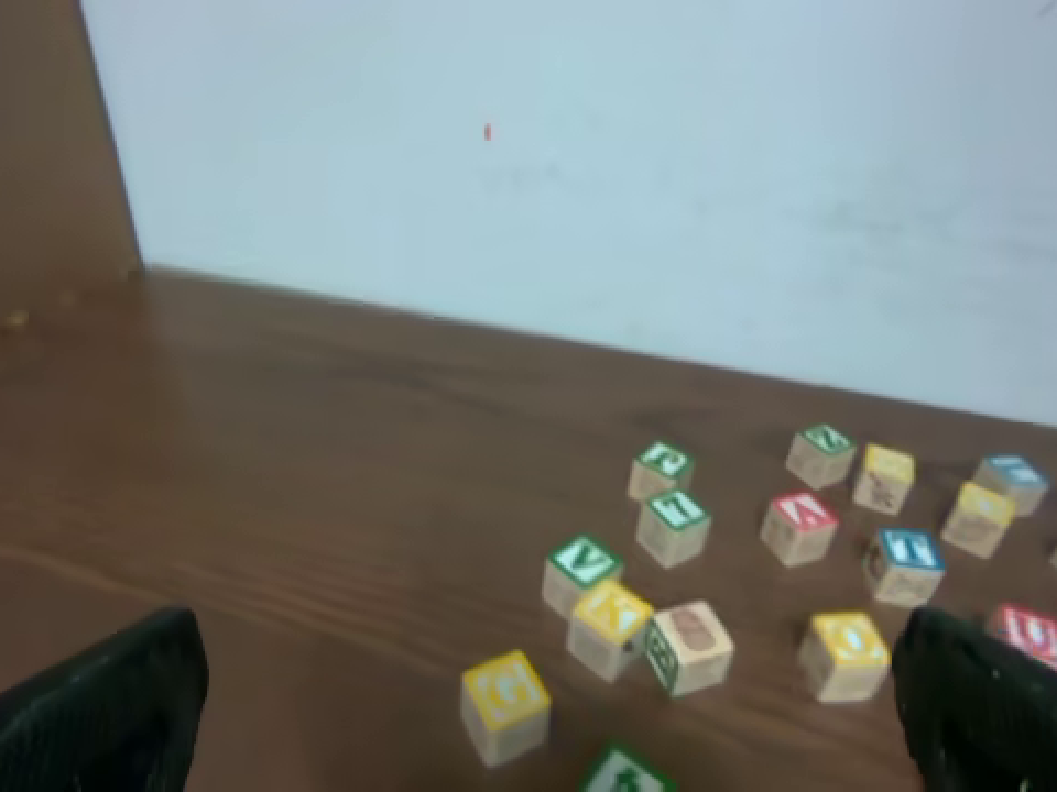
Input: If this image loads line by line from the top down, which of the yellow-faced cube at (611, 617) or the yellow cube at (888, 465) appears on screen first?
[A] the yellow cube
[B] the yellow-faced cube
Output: [A]
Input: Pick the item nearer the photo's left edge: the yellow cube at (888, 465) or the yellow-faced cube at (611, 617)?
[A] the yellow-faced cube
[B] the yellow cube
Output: [A]
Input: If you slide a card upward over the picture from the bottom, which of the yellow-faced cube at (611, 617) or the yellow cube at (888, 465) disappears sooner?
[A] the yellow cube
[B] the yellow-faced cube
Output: [B]
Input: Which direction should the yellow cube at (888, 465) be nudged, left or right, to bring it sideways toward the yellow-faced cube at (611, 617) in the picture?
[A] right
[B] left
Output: [B]
